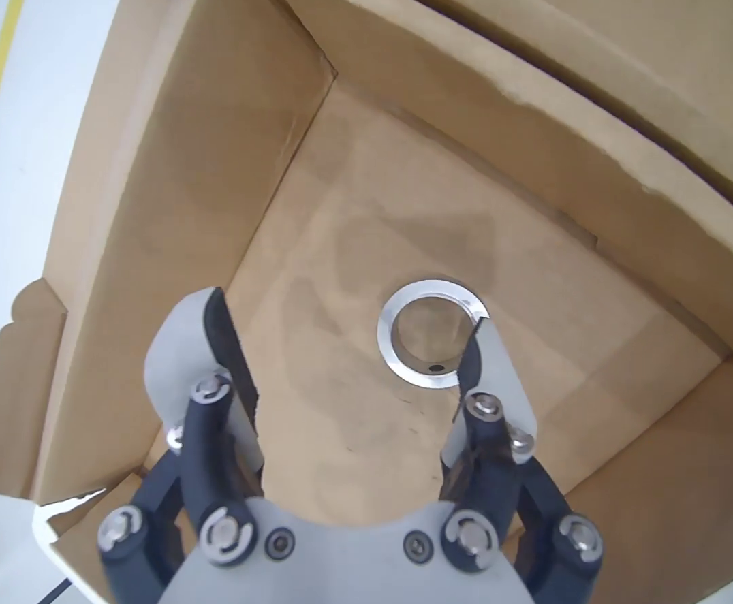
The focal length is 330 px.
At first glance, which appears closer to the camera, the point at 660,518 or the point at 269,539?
the point at 269,539

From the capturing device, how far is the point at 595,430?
144 millimetres

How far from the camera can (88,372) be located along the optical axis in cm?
14.6

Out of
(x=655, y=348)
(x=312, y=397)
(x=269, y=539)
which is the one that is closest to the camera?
(x=269, y=539)

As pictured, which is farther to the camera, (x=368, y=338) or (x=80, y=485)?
(x=80, y=485)

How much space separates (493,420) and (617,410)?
0.097 m

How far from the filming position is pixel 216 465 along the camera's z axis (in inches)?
2.65

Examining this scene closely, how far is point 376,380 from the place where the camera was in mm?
165

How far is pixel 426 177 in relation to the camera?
143 mm

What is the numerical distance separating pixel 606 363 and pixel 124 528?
0.567 ft

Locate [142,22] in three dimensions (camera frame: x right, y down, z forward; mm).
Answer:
(-170, -215, 231)

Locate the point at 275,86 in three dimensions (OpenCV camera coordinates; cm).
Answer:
(-3.6, -8.4, 12.7)

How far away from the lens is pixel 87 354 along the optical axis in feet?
0.460

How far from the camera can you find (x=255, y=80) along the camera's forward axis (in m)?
0.120

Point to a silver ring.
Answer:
(430, 331)

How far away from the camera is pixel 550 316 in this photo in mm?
140

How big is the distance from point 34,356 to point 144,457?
14.5cm

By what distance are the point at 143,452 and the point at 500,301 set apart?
9.99 inches
